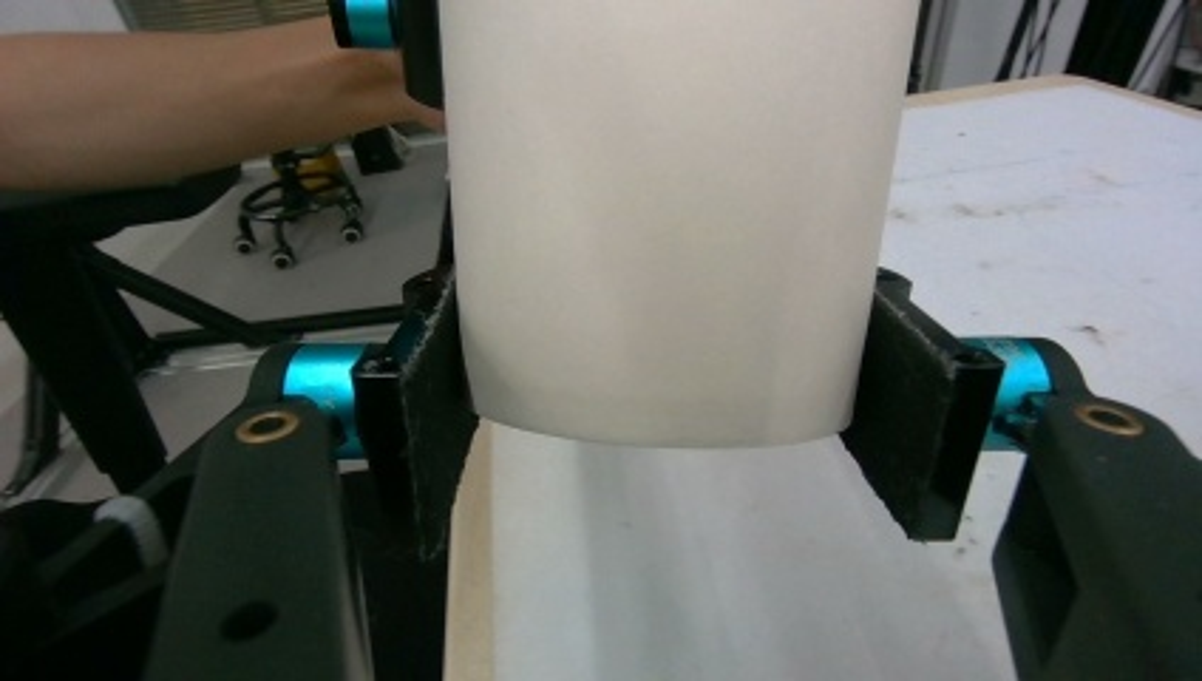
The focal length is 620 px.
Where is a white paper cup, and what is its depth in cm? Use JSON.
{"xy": [673, 126], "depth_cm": 5.7}
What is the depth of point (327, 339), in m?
1.476
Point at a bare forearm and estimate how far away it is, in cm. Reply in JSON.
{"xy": [131, 106], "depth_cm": 32.4}
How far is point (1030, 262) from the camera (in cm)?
31.0
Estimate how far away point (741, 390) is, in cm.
6.4
